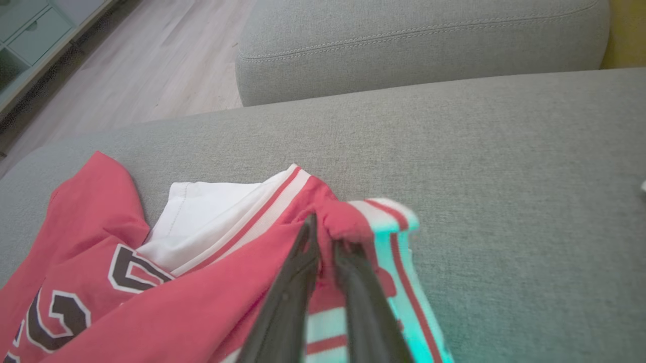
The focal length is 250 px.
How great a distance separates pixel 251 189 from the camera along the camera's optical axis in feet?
0.63

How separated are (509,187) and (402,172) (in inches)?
2.46

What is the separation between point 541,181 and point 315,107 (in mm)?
189

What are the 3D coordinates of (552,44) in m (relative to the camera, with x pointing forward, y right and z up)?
(0.304, 0.296, 0.203)

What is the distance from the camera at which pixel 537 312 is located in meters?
0.11

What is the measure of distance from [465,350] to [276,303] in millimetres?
101

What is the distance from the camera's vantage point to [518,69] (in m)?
0.33

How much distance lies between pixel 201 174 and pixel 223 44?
4.332ft

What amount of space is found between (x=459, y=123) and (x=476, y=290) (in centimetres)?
12.2

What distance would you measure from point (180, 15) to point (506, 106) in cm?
217.3

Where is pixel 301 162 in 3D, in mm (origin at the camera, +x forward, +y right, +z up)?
(200, -18, 31)

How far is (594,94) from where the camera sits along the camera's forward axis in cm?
17.2

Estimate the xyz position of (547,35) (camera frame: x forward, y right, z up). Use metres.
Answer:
(0.299, 0.286, 0.212)

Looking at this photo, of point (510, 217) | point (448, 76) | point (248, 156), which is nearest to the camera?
point (510, 217)

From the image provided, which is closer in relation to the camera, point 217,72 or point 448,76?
point 448,76

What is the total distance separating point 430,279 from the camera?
13.0 centimetres

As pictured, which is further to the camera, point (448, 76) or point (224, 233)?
point (448, 76)

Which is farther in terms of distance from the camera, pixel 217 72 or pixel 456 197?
pixel 217 72

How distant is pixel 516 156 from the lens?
6.14 inches

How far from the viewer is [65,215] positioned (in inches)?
8.55

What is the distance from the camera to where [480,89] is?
20.3 centimetres

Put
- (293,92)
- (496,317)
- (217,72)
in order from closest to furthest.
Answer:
(496,317) → (293,92) → (217,72)

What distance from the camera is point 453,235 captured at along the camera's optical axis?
0.453ft
